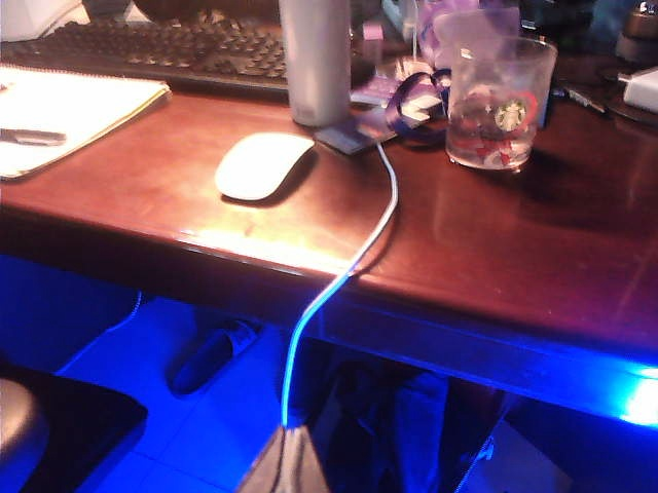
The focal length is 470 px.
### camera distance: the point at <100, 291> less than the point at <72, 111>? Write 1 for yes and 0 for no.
0

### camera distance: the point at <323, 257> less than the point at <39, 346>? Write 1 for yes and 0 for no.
1

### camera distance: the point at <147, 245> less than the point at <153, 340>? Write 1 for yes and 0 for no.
1

